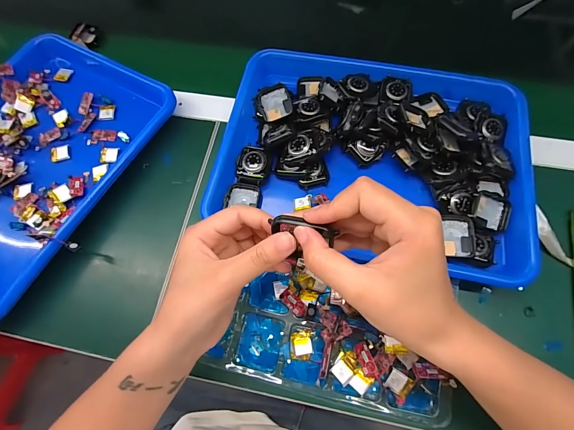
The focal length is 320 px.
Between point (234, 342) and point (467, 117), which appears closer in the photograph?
point (234, 342)

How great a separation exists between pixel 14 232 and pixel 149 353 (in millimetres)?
276

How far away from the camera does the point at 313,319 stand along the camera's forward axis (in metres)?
0.309

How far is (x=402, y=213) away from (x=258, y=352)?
21.3 cm

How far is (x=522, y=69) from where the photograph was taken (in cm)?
134.8

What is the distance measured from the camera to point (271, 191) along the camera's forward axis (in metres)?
0.361

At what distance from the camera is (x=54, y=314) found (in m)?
0.366

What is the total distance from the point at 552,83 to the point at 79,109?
1.595 m

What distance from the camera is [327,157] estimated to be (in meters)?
0.363

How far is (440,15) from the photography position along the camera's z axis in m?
0.893

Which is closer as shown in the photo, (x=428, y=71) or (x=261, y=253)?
(x=261, y=253)

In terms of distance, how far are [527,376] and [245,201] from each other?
26.8 cm

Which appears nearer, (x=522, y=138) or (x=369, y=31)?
(x=522, y=138)

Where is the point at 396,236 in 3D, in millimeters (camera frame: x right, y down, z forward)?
(61, 12, 177)

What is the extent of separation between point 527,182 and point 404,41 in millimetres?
812

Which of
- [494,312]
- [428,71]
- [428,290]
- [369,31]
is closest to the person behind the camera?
[428,290]

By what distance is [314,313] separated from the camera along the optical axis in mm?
307

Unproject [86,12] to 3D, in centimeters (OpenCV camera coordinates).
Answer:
(-58.5, -59.0, 93.2)

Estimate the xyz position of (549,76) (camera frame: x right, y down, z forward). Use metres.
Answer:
(1.037, -0.547, 1.264)

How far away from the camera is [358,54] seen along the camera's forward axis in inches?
39.59

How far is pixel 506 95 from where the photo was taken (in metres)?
0.365

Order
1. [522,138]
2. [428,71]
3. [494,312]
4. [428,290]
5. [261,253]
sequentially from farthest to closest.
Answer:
1. [428,71]
2. [522,138]
3. [494,312]
4. [261,253]
5. [428,290]

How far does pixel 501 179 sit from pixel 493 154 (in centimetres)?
3.1
